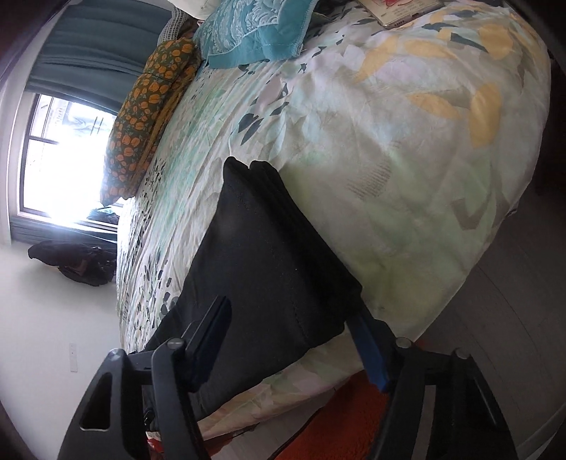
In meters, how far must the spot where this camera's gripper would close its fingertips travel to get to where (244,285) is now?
0.04

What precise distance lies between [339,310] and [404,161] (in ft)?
0.27

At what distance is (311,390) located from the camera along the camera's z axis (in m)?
0.14

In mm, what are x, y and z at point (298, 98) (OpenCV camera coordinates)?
(11, -133, 167)

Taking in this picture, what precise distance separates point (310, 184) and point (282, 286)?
65mm

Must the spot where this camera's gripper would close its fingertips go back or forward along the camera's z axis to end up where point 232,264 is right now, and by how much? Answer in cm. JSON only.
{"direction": "forward", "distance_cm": 3.9}

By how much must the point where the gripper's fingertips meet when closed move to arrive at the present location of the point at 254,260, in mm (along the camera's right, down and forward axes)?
(-23, -25, 20)

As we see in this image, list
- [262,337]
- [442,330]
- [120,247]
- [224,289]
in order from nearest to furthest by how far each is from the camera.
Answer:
[262,337] → [224,289] → [442,330] → [120,247]

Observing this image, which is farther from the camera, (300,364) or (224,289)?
(224,289)

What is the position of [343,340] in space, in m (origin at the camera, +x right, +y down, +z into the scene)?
(0.035, 0.059, 0.120)

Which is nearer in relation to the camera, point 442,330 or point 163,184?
point 442,330

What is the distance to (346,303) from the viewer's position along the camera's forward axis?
0.10 metres

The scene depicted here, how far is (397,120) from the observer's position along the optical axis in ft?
0.31

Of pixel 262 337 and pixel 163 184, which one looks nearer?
pixel 262 337

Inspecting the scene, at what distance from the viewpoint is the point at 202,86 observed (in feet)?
1.78

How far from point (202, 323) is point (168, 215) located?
1.321 ft

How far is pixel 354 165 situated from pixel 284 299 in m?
0.09

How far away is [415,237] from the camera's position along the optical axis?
0.307 feet

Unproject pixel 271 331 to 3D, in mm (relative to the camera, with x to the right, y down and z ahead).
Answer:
(-10, 58, 137)

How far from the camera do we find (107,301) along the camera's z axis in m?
2.03

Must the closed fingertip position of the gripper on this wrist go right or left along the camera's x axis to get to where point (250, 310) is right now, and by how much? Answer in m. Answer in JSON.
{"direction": "left", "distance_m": 0.027}

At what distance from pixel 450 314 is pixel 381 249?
0.48m

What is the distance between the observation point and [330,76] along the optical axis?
0.455ft

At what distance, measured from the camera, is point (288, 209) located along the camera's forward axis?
13.0cm

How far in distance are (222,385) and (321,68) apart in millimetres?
304

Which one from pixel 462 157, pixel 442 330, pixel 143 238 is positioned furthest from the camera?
pixel 143 238

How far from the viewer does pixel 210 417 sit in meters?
0.21
